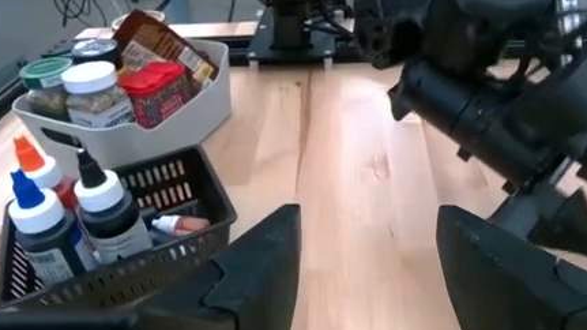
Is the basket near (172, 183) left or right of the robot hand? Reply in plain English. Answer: I'm going with left.
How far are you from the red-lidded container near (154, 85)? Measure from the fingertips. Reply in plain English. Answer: About 38.4 cm from the red-lidded container near (154, 85).
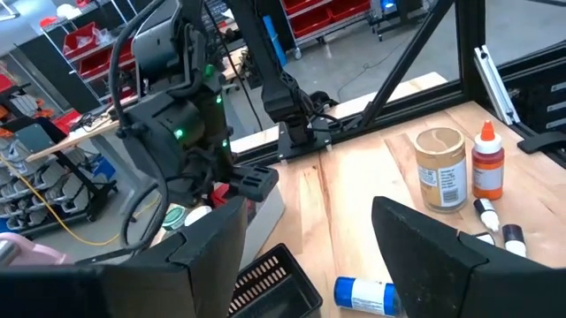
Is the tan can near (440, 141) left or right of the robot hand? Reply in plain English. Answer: I'm going with right.
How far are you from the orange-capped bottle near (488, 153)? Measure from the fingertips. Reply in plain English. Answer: About 34.5 cm from the orange-capped bottle near (488, 153).
